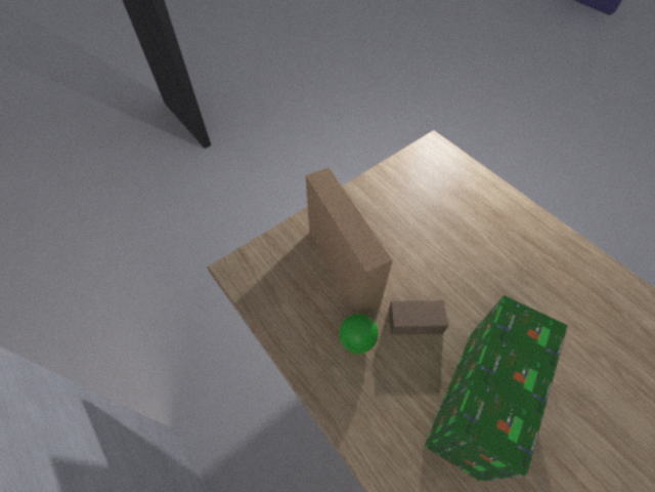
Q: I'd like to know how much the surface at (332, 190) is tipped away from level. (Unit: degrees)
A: 0
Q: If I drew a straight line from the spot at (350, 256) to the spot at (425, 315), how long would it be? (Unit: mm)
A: 171
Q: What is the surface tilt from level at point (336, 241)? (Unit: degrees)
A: 90
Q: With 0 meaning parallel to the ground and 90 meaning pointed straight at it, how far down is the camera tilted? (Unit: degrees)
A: 57
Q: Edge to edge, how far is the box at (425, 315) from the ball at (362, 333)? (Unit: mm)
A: 27
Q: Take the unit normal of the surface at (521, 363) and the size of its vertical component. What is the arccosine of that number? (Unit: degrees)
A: 0
